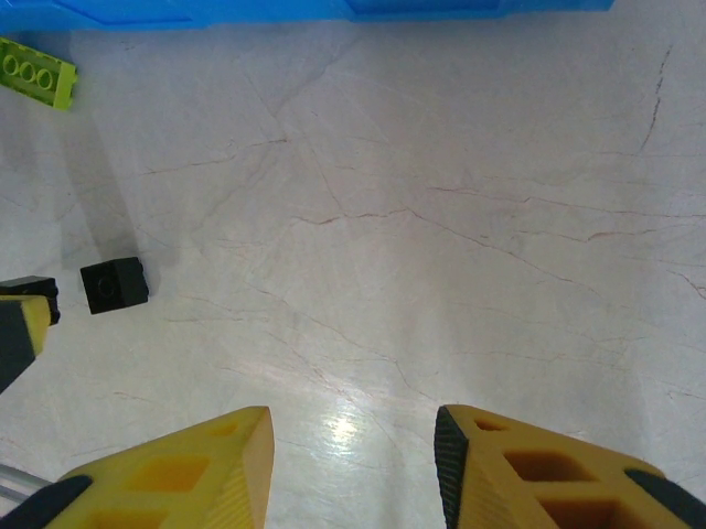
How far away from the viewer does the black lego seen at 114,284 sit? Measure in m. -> Around 0.274 m.
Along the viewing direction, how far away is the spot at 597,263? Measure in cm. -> Around 21.0 cm.
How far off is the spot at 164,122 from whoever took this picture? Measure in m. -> Around 0.276 m.
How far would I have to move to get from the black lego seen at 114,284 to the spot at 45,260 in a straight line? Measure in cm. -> Around 9.2 cm.
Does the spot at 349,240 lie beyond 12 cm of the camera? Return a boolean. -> True
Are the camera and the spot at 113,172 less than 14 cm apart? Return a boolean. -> False
